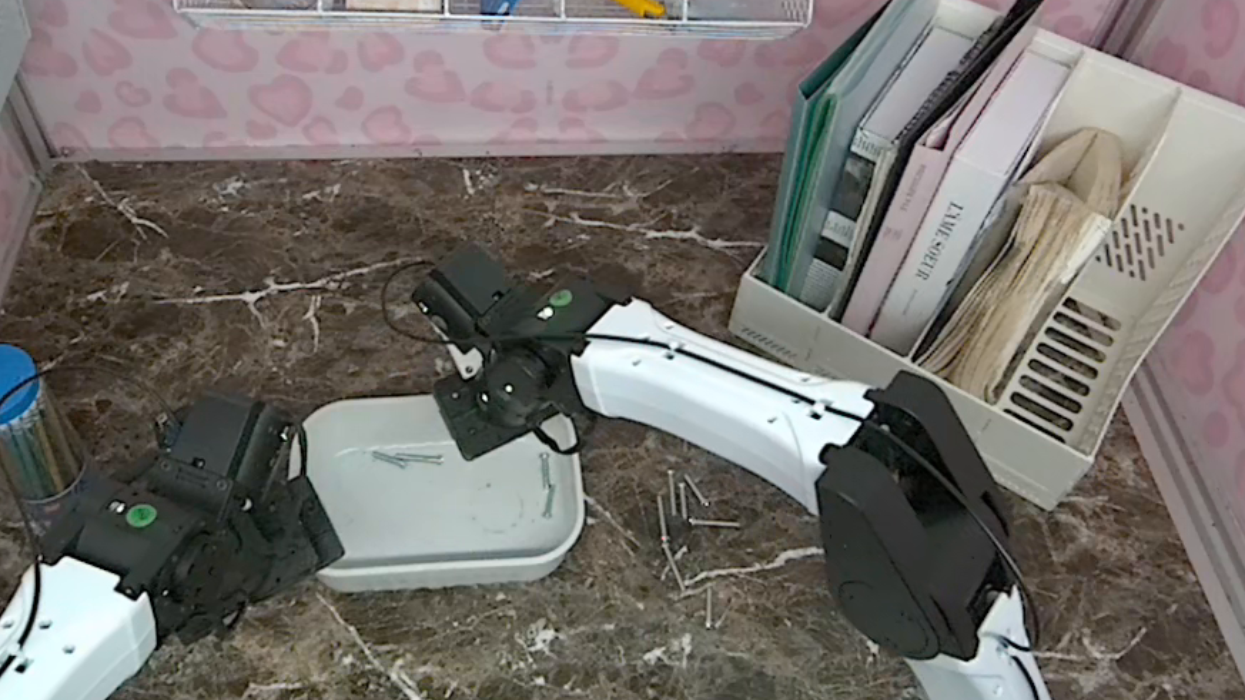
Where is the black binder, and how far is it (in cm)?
(859, 208), 88.9 cm
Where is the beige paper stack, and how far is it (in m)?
(1058, 214), 0.877 m
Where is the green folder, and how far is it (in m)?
(830, 97), 0.829 m
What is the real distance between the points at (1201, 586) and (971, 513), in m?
0.500
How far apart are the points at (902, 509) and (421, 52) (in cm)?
78.5
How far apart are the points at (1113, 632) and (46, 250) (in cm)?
107.8
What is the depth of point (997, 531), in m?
0.575
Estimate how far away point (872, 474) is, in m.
0.532
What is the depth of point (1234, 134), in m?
0.873
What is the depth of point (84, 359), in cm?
106.1
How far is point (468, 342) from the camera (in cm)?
76.2
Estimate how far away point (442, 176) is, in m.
1.214
